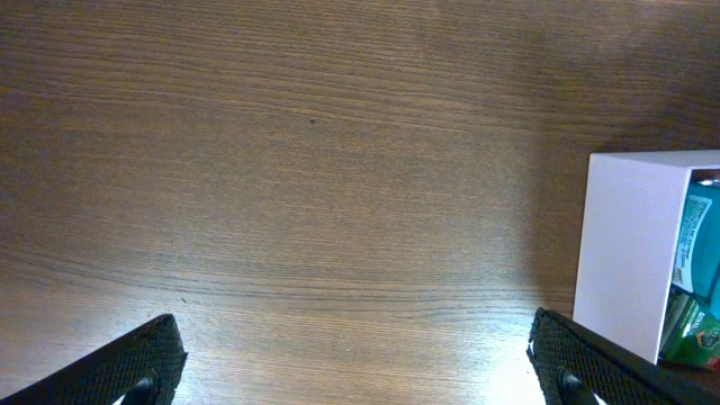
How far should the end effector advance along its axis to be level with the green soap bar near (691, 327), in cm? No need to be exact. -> 15 centimeters
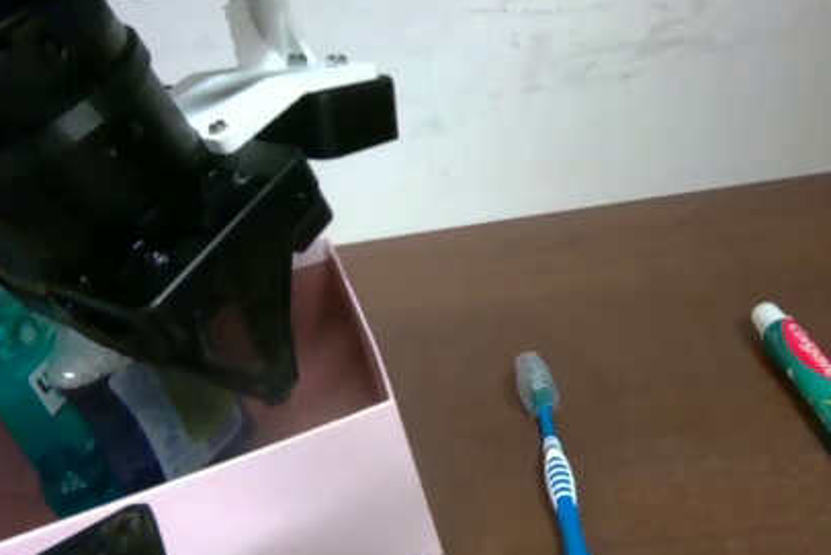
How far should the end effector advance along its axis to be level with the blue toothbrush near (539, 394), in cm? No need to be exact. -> 24 centimeters
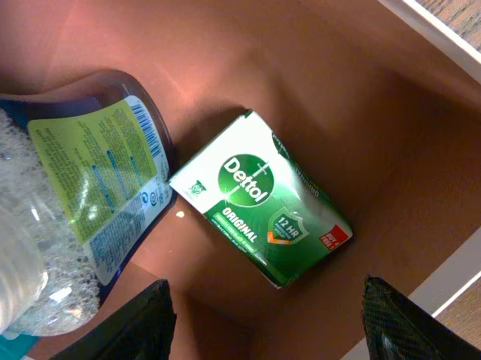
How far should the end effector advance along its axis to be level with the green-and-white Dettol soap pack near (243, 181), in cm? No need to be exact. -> 8 centimeters
